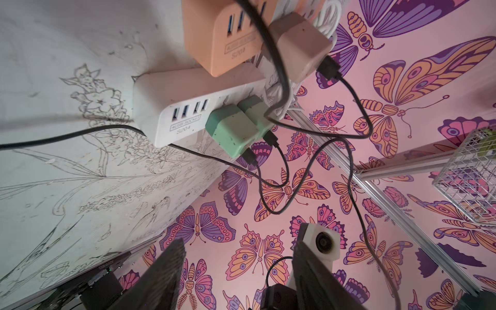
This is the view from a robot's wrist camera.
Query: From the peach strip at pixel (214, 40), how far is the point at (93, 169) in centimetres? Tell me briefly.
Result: About 15.1 centimetres.
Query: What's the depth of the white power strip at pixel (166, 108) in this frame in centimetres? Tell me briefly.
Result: The depth is 12.3 centimetres.
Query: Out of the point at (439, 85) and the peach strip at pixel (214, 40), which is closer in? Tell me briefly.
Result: Should be the peach strip at pixel (214, 40).
